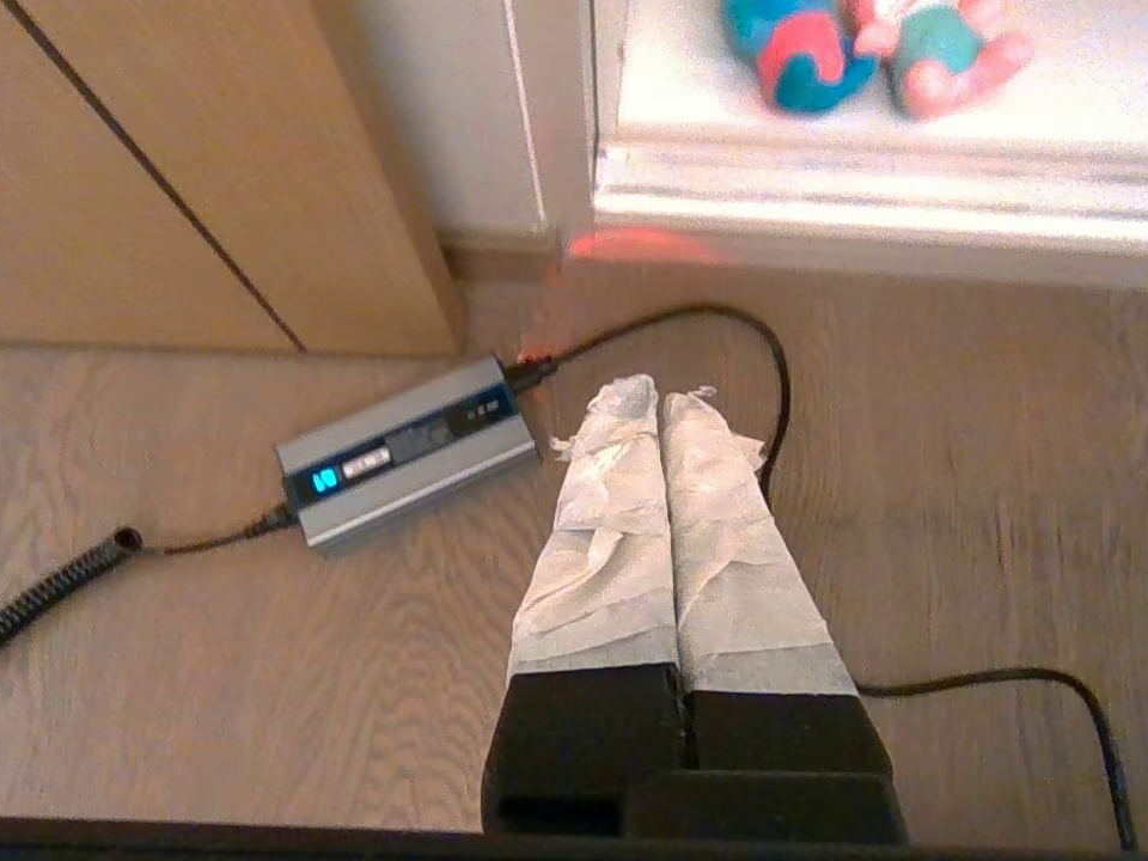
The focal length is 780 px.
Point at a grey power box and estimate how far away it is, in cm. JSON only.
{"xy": [408, 452], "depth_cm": 70.3}
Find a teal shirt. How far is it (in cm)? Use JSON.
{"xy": [940, 54], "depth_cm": 70.4}
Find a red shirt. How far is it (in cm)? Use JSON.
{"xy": [800, 43], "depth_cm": 70.5}
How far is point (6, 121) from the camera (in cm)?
48.5
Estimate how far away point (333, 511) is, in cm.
68.4
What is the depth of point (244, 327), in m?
0.73
